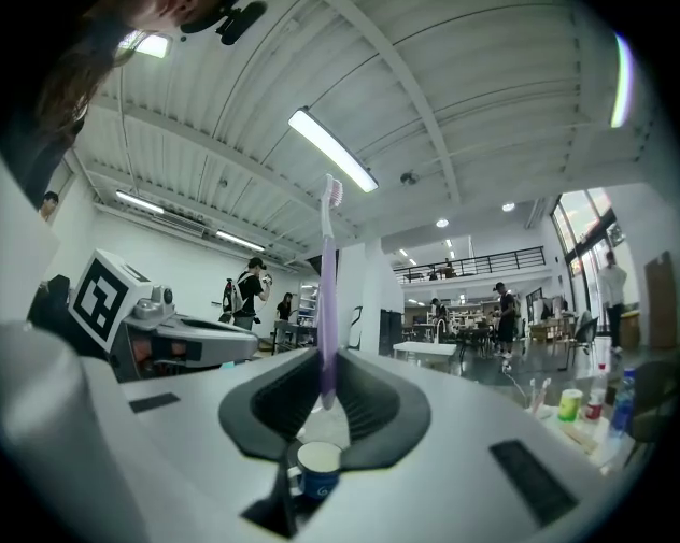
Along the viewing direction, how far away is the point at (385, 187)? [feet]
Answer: 6.9 feet
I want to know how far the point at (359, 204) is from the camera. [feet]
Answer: 8.3 feet
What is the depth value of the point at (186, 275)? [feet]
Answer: 11.1 feet
